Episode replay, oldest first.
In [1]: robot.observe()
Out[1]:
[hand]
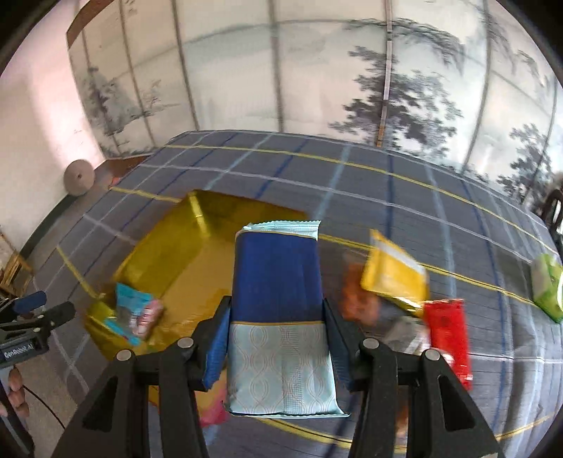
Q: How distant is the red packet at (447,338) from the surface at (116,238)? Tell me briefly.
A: Approximately 19.3 inches.
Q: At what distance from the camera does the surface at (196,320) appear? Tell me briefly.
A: The depth is 7.4 inches.
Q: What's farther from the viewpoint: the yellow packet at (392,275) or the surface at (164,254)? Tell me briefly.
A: The surface at (164,254), by depth.
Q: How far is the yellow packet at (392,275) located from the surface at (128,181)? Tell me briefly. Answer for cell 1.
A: roughly 22.9 inches
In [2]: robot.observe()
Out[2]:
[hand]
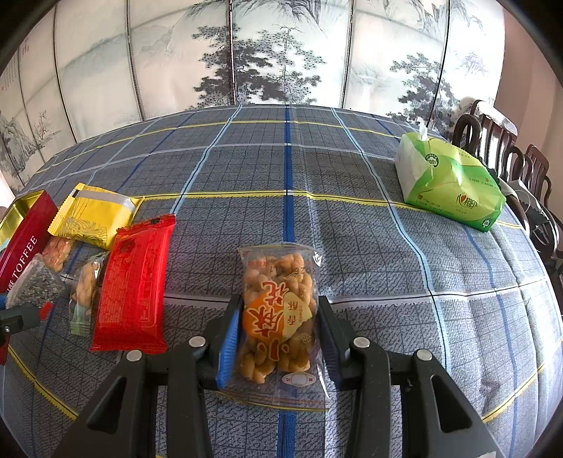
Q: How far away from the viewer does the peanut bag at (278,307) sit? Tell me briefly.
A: 4.0 inches.
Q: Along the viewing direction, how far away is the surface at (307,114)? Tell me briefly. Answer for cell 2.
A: About 14.6 inches.
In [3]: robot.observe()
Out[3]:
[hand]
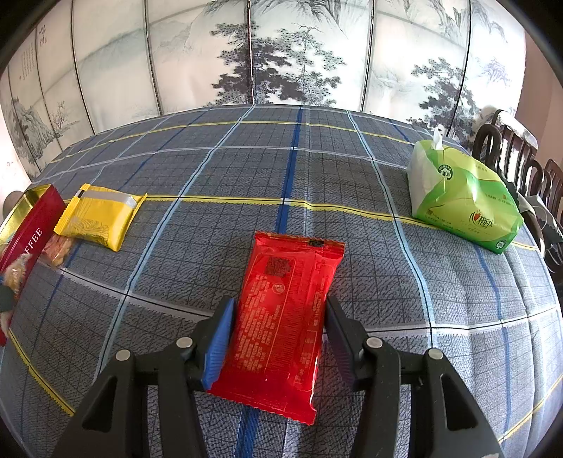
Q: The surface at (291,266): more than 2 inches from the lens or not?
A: Yes.
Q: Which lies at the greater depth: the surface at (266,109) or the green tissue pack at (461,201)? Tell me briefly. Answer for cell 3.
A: The surface at (266,109) is further away.
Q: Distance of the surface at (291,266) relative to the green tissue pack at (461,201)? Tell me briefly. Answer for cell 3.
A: Looks like 6.4 inches.
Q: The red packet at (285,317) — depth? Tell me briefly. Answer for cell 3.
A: About 4.1 inches.
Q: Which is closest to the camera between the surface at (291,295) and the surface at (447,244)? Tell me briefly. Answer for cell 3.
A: The surface at (291,295), it seems.
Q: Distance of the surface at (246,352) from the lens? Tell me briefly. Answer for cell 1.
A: I'd estimate 3.6 inches.
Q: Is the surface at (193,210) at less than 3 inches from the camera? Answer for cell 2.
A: No.
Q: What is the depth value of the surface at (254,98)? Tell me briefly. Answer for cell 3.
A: 30.0 inches.
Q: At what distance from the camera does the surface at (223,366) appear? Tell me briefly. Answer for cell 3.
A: Approximately 3.5 inches.
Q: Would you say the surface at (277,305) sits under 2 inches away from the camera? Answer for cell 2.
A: No.
